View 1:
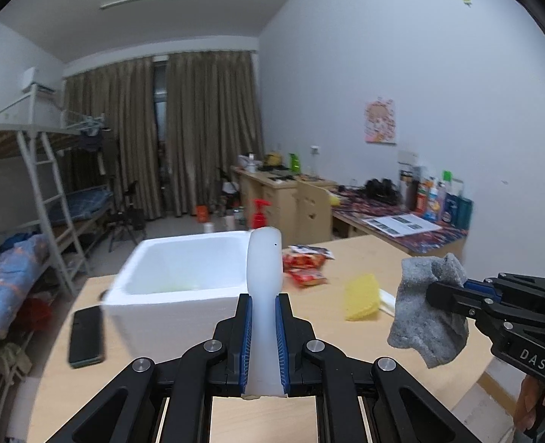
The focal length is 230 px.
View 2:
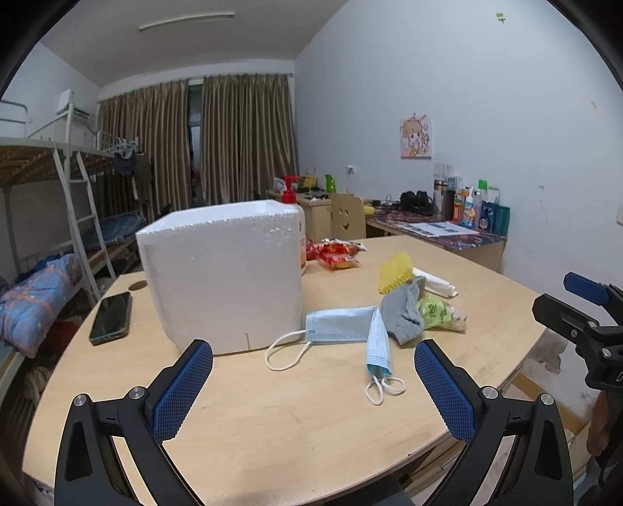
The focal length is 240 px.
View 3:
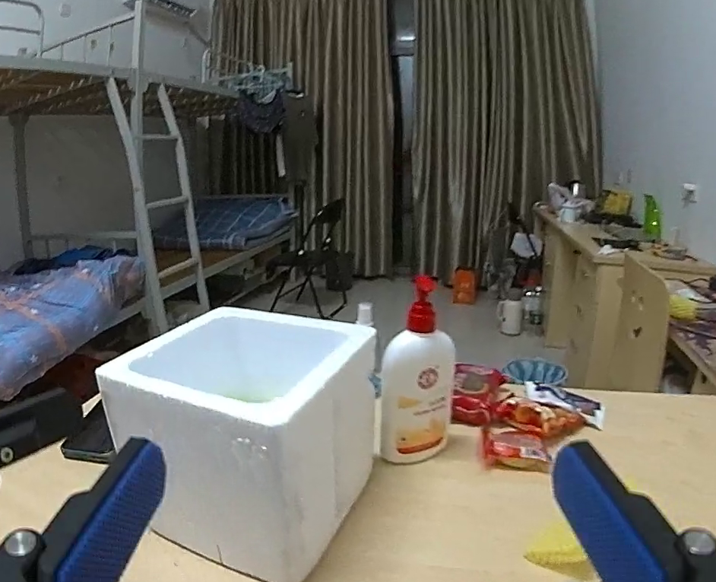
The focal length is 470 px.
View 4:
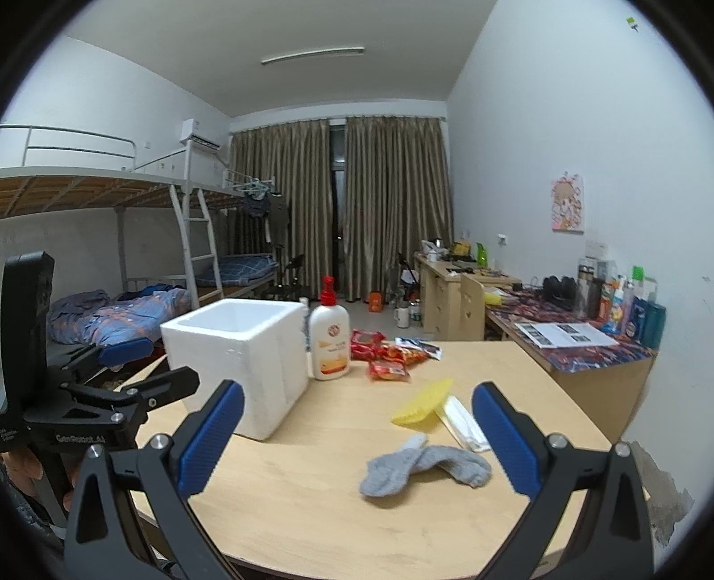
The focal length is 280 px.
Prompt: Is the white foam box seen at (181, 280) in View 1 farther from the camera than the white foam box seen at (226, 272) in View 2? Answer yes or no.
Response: Yes.

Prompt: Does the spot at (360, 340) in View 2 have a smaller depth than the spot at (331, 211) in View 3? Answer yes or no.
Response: Yes.

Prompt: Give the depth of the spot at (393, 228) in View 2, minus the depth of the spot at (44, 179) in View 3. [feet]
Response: -4.5 ft.

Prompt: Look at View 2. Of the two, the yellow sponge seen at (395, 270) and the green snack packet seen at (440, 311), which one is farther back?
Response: The yellow sponge.

